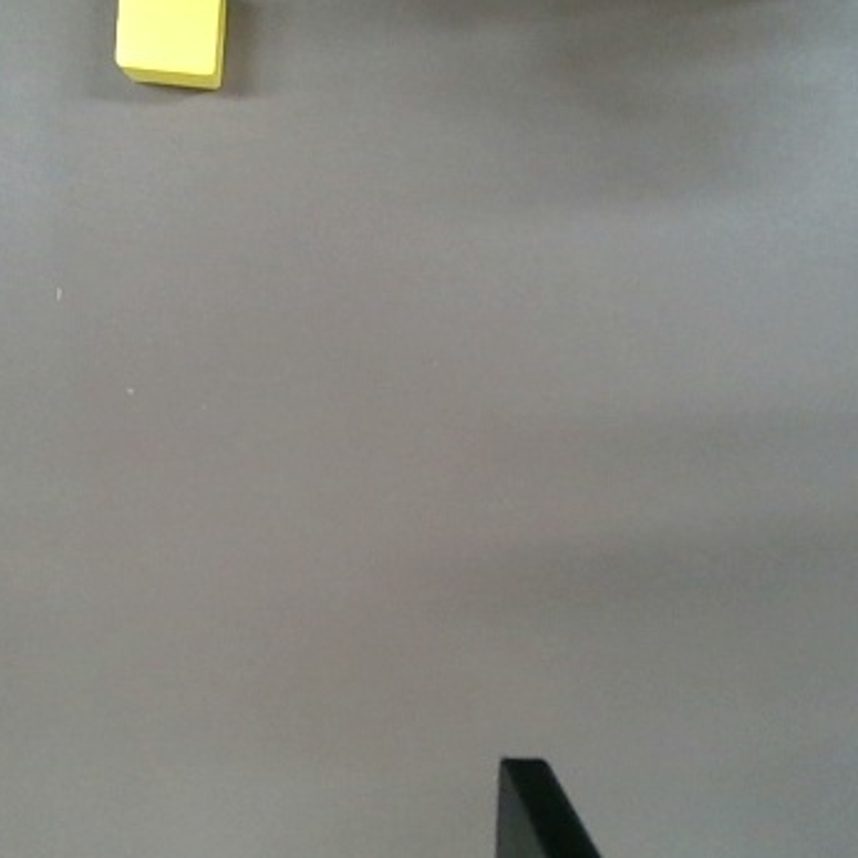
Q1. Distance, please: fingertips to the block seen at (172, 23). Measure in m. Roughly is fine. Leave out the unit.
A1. 0.41

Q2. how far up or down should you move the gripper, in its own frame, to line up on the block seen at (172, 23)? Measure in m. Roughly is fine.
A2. 0.22 up

